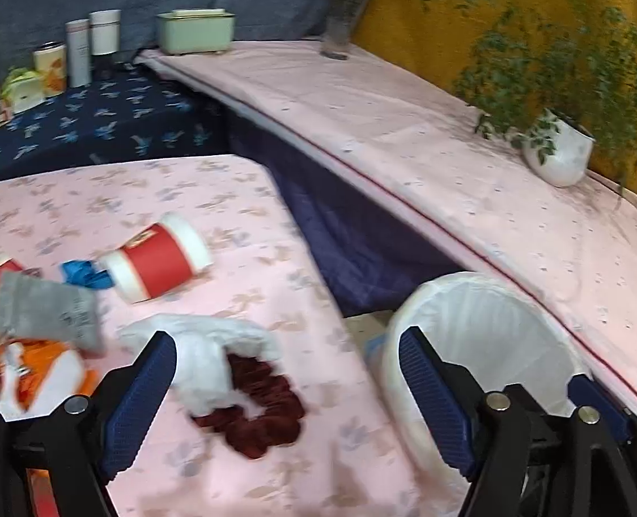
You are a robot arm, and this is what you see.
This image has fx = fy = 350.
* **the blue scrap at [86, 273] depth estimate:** 264mm
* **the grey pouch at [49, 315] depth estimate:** 217mm
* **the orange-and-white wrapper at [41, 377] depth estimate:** 147mm
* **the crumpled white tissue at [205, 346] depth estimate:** 225mm
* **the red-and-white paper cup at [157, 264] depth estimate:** 275mm
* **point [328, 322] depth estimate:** 309mm
